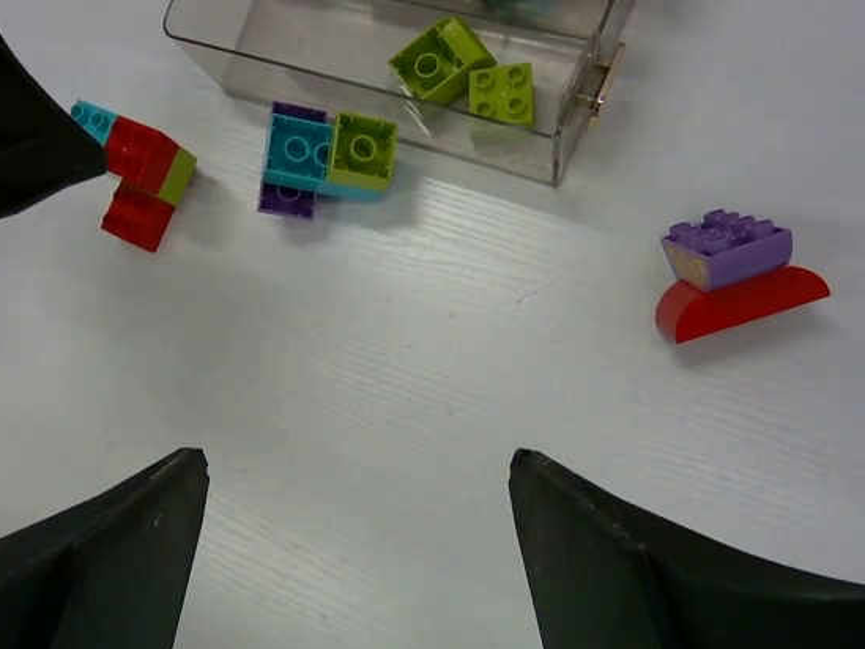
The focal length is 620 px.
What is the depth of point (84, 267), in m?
0.414
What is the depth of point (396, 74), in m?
0.336
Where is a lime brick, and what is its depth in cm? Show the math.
Location: (435, 63)
Edges: (420, 37), (464, 91)
Size in pixels = √((464 - 420)² + (91 - 37)²) = 70 px
Physical size ≈ 3.8 cm
Distance = focal length · physical size / size in pixels = 620 · 3.8 / 70 = 33.7 cm
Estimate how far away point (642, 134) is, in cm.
31.5
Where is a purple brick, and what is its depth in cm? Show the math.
Location: (730, 248)
Edges: (671, 265), (780, 228)
Size in pixels = √((780 - 671)² + (265 - 228)²) = 115 px
Physical size ≈ 4.9 cm
Distance = focal length · physical size / size in pixels = 620 · 4.9 / 115 = 26.4 cm
